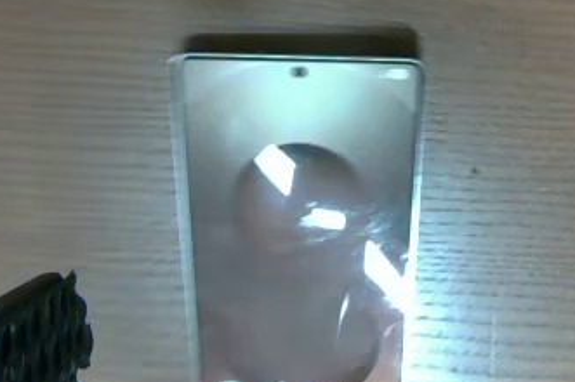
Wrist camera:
For the fingers to line up with the phone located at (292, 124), the hand should shift 24 millimeters to the left.
Depth-wise, along the approach, the phone lies in front of the fingers by 91 millimeters.
